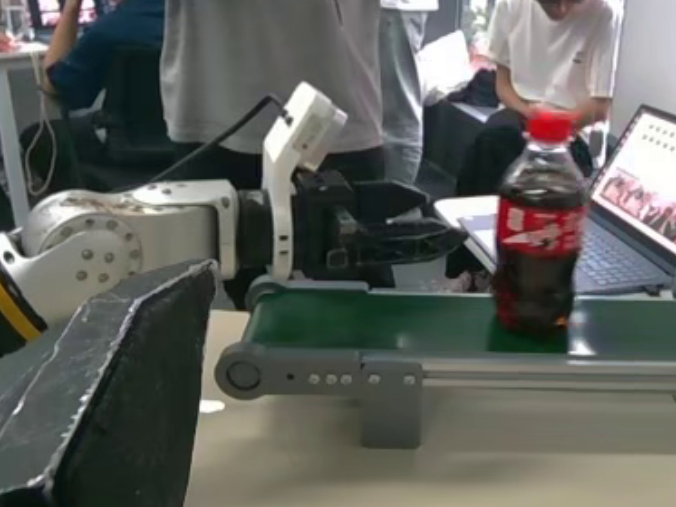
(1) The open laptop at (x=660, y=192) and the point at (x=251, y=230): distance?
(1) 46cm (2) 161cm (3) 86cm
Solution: 3
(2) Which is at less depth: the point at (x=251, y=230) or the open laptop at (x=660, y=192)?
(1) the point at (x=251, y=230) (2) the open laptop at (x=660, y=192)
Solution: 1
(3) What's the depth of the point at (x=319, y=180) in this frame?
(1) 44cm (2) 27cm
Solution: 1
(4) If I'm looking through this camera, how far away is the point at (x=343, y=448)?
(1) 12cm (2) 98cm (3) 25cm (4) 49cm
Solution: 4
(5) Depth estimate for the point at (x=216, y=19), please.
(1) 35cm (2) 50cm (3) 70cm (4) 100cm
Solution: 4
